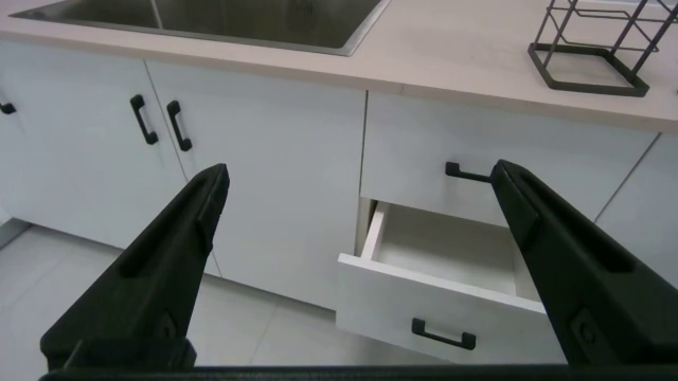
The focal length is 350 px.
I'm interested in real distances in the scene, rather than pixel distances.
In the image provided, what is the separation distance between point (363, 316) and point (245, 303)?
1.719ft

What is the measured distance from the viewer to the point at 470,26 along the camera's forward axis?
66.9 centimetres

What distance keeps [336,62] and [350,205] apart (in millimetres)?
263

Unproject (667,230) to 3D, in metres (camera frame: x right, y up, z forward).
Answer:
(0.495, -0.051, 0.514)

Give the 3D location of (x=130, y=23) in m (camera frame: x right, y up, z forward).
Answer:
(-0.522, 0.437, 0.868)

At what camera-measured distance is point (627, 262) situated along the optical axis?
0.081 meters

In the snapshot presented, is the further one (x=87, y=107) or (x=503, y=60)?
(x=87, y=107)

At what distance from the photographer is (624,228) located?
0.533 meters

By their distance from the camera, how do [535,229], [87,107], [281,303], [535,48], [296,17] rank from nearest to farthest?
[535,229]
[535,48]
[87,107]
[296,17]
[281,303]

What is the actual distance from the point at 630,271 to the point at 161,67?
25.61 inches

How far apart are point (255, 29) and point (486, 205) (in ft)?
2.420

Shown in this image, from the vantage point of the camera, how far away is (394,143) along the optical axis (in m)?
0.547

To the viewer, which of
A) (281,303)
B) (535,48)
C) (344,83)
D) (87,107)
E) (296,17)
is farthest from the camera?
(281,303)

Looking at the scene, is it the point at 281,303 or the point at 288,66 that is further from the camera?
the point at 281,303

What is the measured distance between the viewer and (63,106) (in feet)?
2.309

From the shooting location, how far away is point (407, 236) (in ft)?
2.587

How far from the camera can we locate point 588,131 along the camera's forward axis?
455 mm

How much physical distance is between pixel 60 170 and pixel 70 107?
247 mm

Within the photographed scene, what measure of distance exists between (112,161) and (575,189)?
0.902 metres

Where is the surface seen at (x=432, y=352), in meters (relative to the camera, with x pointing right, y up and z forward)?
(0.172, -0.283, 0.622)

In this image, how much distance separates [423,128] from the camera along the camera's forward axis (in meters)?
0.517

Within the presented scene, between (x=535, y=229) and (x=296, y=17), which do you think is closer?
(x=535, y=229)

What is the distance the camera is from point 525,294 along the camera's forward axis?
644 millimetres
